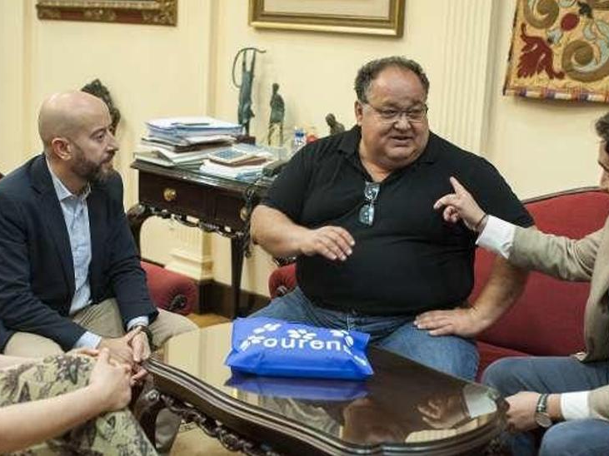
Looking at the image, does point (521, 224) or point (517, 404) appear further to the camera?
point (521, 224)

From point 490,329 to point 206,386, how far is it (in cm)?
115

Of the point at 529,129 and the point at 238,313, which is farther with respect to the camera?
the point at 238,313

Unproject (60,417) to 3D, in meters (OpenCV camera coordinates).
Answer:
(-0.37, 0.29, 1.64)

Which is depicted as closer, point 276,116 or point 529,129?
point 529,129

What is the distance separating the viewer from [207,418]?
229cm

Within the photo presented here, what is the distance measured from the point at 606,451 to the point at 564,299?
0.92 metres

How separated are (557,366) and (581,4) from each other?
3.98 feet

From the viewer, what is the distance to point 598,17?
3214 mm

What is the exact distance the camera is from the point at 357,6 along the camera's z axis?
12.8 feet

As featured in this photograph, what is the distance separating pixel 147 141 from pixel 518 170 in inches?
54.0

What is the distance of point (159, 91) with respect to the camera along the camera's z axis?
4.75 meters

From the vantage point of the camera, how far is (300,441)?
204 centimetres

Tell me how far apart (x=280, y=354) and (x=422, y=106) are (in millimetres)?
854

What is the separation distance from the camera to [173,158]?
153 inches

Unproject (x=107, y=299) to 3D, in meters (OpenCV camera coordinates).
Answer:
(-0.54, 0.20, 2.96)

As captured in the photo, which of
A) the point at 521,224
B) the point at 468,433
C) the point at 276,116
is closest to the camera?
the point at 468,433

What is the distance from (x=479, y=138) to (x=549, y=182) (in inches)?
11.0

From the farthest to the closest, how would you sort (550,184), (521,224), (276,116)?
(276,116)
(550,184)
(521,224)

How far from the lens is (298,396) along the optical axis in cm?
220

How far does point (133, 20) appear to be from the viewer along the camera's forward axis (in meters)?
4.79

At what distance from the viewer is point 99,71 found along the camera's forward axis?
16.4 feet

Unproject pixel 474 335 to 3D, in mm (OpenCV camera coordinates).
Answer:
(428, 272, 2755)
